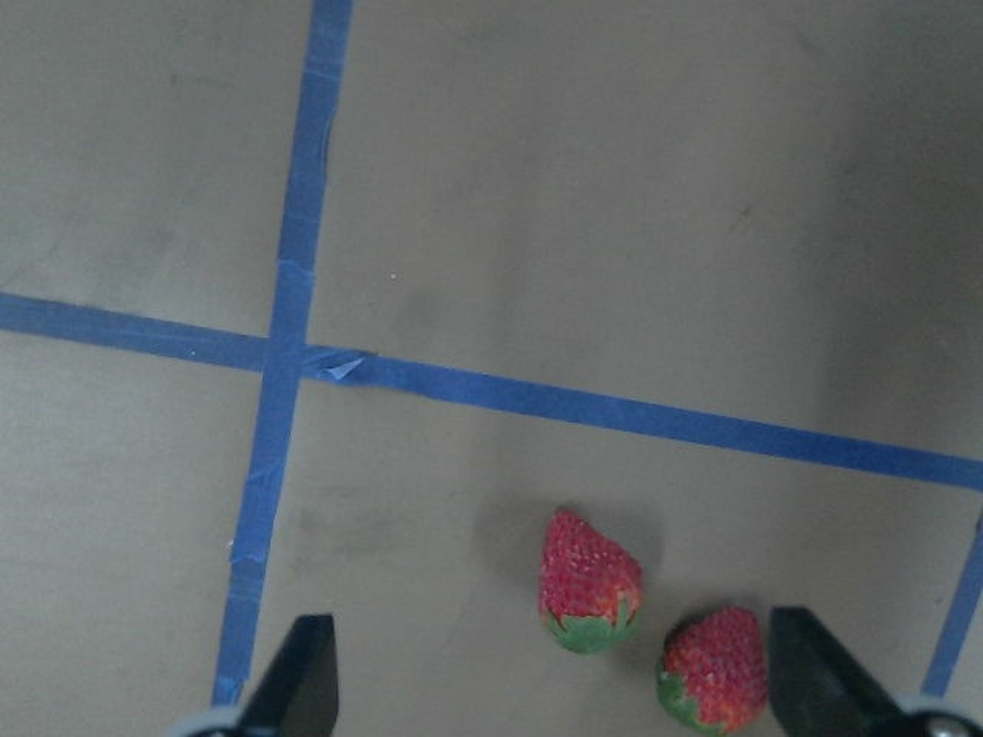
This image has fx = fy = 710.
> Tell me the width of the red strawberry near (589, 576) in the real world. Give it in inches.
1.1
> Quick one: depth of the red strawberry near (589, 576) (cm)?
19.5
